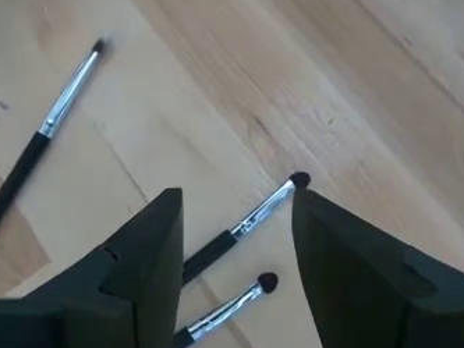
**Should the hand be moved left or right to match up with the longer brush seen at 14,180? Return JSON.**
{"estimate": "left"}

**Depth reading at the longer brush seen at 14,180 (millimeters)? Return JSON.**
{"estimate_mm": 180}

